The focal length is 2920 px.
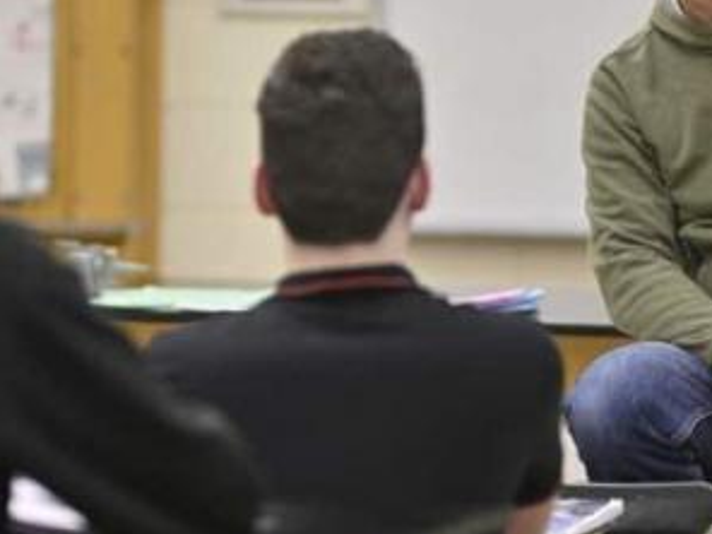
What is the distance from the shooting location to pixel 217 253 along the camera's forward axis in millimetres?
6049

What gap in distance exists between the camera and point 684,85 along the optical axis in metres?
4.18

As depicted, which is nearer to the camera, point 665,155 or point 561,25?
point 665,155

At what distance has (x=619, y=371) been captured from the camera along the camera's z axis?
402 centimetres

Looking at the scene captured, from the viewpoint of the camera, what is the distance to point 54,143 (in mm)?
6033

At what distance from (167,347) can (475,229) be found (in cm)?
308

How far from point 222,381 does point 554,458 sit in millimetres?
357

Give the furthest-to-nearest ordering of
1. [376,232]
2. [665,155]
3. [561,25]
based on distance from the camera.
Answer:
1. [561,25]
2. [665,155]
3. [376,232]

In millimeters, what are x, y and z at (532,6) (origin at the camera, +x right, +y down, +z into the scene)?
(351, -518, 5788)

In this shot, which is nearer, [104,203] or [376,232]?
[376,232]

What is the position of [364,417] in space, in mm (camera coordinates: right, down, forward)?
(8, 139, 2693)

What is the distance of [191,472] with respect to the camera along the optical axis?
7.30 feet

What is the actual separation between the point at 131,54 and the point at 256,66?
0.26 meters

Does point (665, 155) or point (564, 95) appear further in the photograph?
point (564, 95)

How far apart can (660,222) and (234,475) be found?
2.02 metres

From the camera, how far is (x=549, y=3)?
228 inches

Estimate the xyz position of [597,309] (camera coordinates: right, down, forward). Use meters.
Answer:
(0.38, 0.07, 4.61)

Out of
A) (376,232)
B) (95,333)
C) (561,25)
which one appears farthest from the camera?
(561,25)

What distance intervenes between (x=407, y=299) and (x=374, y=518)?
337 millimetres

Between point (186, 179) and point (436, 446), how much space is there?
11.2 feet

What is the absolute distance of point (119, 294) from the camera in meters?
4.66

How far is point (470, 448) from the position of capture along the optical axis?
8.91 ft

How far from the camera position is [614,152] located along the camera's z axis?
422 cm
